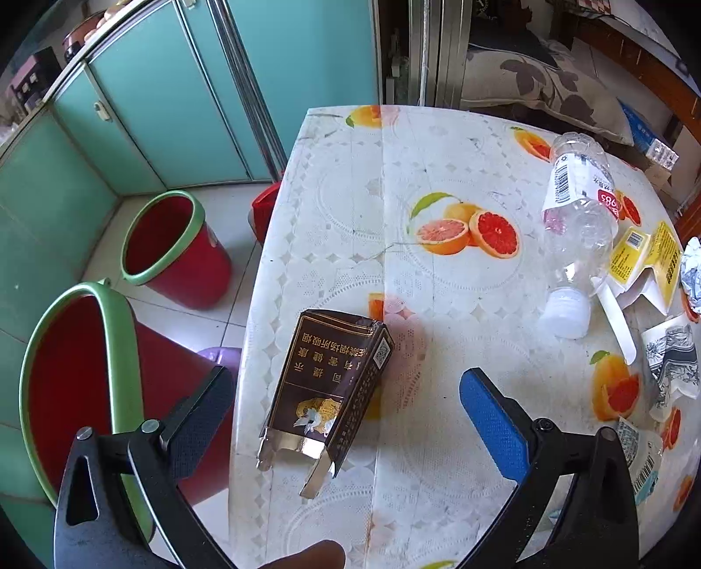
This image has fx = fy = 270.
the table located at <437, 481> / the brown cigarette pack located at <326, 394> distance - 8.0 cm
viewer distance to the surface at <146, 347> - 14.8 cm
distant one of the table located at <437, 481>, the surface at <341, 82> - the surface at <341, 82>
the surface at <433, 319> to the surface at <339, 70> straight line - 57.3 cm
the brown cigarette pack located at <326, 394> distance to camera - 11.9 cm
